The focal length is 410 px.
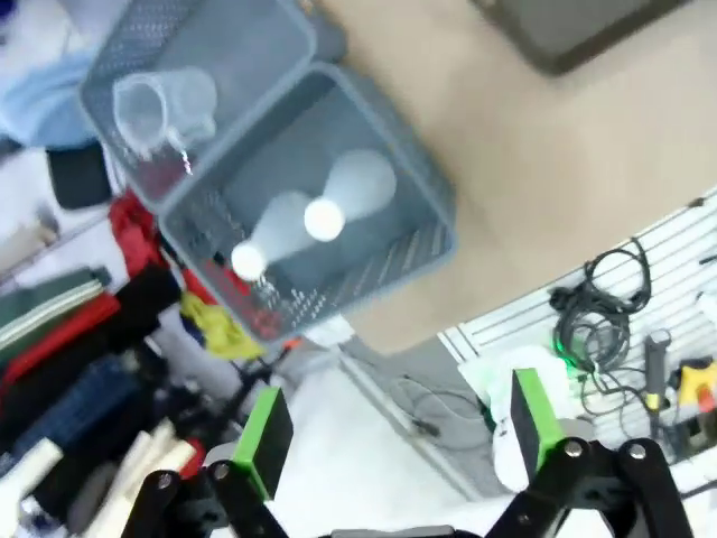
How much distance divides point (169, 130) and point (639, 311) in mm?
761

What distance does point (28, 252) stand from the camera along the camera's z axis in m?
2.102

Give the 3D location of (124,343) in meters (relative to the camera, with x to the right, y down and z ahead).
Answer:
(-0.825, 0.238, 1.243)

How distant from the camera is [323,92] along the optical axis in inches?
17.32

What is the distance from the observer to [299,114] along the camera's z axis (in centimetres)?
47.4

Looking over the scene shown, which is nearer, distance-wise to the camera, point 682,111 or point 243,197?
point 682,111

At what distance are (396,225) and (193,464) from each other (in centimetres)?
126.7

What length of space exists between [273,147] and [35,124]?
1.107 meters

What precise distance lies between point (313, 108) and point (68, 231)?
7.999 ft

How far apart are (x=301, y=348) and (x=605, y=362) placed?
4.967 ft

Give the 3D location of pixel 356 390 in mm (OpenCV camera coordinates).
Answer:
(-22, 547, 1882)

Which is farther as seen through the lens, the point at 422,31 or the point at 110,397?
the point at 110,397

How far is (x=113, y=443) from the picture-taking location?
106.0 cm

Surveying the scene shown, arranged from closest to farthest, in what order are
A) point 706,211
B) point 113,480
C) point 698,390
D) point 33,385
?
point 706,211 < point 698,390 < point 33,385 < point 113,480

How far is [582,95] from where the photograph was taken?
37.3 centimetres

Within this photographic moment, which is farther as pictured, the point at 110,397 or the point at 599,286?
the point at 110,397

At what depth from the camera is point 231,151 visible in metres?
0.414

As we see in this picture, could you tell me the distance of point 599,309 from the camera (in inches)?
23.66

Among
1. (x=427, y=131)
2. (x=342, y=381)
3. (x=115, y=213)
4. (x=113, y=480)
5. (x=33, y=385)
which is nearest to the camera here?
(x=427, y=131)

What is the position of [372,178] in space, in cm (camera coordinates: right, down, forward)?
(1.2, -10.7, 44.1)

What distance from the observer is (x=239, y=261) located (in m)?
0.435

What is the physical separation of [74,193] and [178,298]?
2.137 feet

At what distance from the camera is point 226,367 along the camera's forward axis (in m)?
2.219
